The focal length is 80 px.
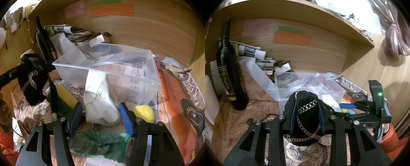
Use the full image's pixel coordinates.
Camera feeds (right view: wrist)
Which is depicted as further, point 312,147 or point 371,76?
point 371,76

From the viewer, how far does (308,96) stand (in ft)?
0.36

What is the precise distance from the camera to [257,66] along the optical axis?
24.0 centimetres

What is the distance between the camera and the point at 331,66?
0.54m

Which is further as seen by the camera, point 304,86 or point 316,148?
point 304,86

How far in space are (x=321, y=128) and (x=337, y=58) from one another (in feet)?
1.78

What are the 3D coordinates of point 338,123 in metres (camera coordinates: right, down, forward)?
(0.031, 0.040, 0.066)

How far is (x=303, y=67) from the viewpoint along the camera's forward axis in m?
0.47

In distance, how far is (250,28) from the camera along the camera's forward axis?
23.5cm

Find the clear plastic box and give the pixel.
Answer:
(302, 76)

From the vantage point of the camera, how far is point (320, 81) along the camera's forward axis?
16.99 inches

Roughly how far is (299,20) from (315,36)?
0.445ft

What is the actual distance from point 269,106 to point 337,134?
245mm

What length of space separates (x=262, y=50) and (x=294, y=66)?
7.99 inches

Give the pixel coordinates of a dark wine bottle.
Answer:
(229, 66)

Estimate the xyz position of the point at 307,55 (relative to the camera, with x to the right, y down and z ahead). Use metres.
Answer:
(0.002, -0.159, 0.436)

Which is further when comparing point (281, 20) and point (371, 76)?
point (371, 76)

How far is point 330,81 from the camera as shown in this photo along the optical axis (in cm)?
37.1

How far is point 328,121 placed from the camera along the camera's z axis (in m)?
0.07
